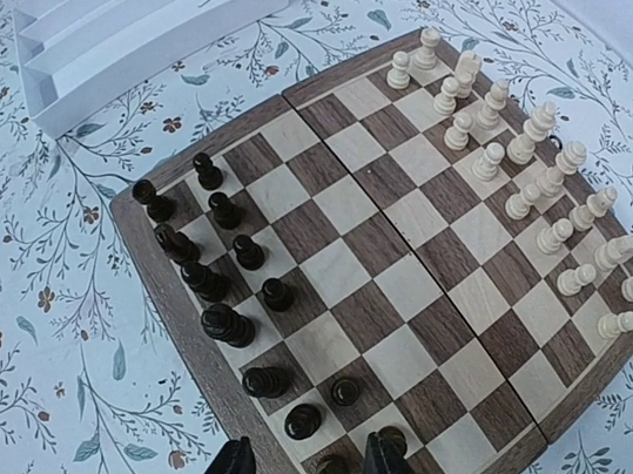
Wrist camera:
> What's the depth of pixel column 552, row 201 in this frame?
234 mm.
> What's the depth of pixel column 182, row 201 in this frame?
244 mm.
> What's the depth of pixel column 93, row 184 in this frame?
282 mm.
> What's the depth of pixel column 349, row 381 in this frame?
177 mm.
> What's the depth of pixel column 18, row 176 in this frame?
292 mm.
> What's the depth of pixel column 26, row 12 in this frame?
369 mm.
